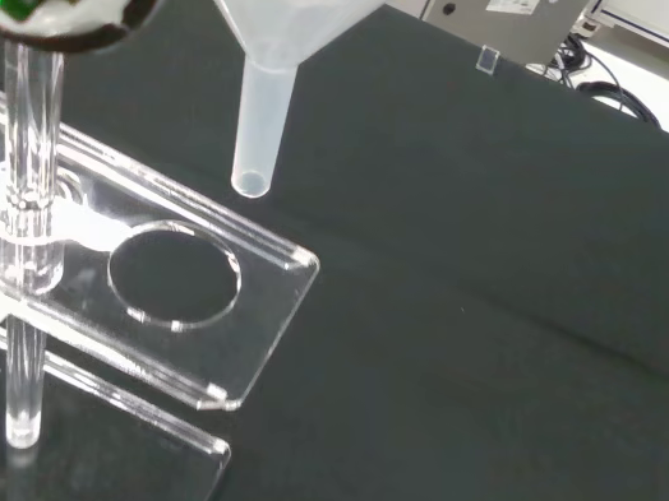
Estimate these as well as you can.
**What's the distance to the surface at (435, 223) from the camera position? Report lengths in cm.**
In camera coordinates, the surface at (435, 223) has a depth of 62.1 cm.

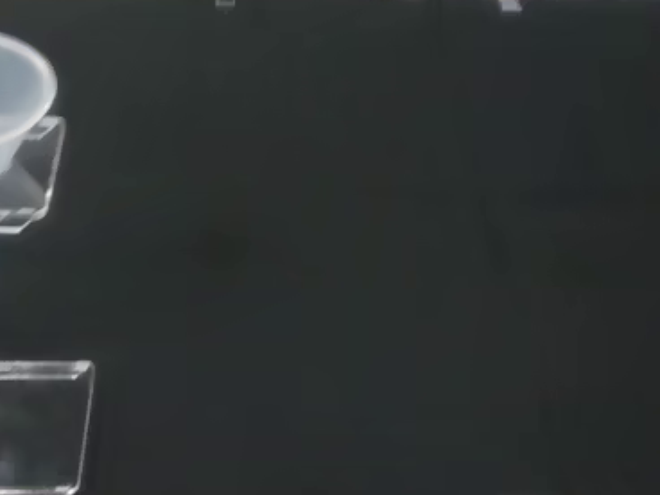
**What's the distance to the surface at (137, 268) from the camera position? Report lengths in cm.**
In camera coordinates, the surface at (137, 268) has a depth of 72.9 cm.

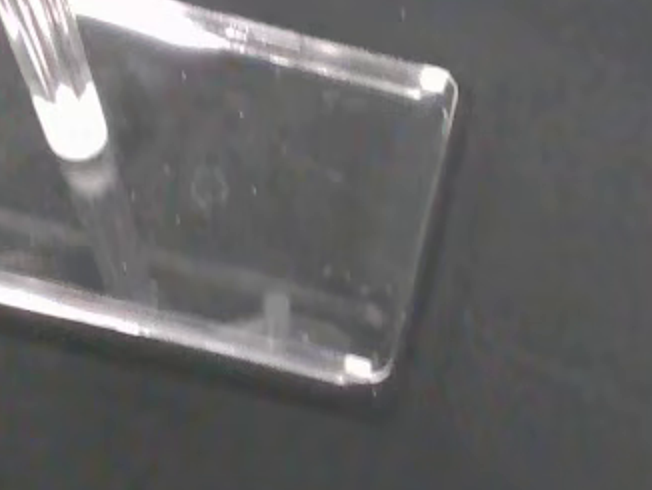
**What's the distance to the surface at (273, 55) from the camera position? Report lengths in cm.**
In camera coordinates, the surface at (273, 55) has a depth of 36.9 cm.

